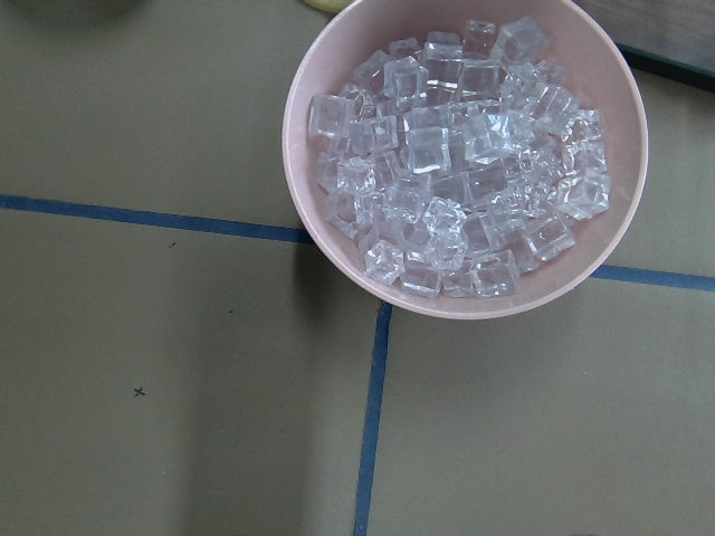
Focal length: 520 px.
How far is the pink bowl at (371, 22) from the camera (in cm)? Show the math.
Actual size ≈ 20.4 cm
Edge pixels: (284, 159), (646, 159)
Apparent size = 646 - 284 = 362 px
Distance = focal length × actual size / apparent size = 520 × 20.4 / 362 = 29.3 cm
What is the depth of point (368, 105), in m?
0.327
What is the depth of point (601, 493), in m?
0.357
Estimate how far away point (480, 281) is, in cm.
31.2
